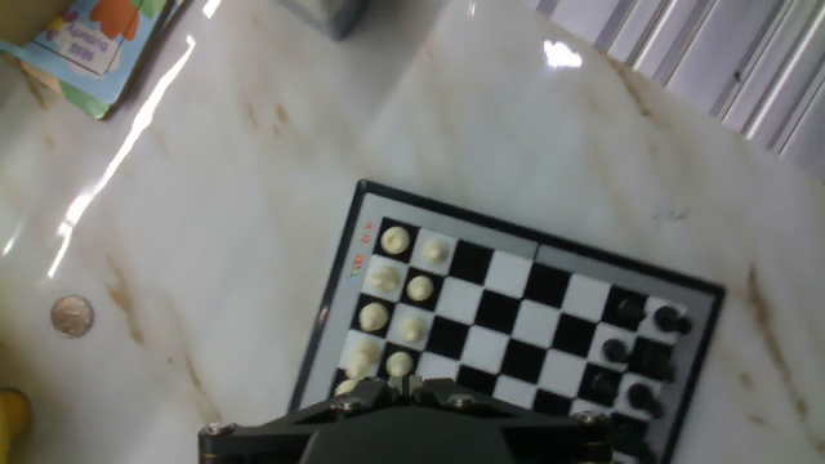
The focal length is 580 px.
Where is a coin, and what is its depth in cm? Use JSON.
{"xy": [72, 315], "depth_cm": 34.9}
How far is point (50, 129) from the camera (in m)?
0.345
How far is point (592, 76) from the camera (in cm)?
34.4
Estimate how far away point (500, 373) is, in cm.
33.4
